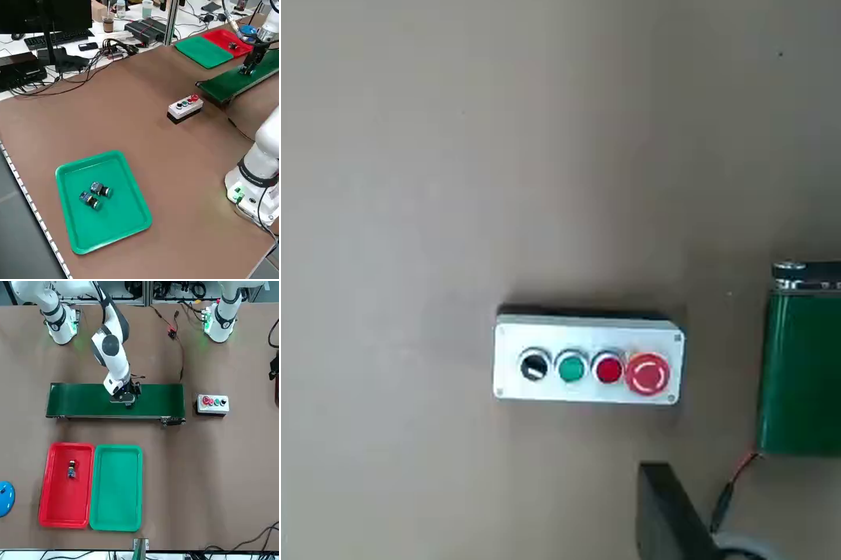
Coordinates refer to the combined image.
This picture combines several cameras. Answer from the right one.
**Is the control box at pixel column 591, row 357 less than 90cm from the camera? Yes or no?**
Yes

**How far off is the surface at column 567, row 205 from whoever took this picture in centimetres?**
Around 59.9cm

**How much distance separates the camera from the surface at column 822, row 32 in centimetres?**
Around 58.8cm

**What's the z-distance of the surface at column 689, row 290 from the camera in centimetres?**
Around 62.7cm

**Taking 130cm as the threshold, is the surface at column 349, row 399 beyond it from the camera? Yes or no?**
No

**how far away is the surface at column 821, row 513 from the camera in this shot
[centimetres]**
Around 69.0cm

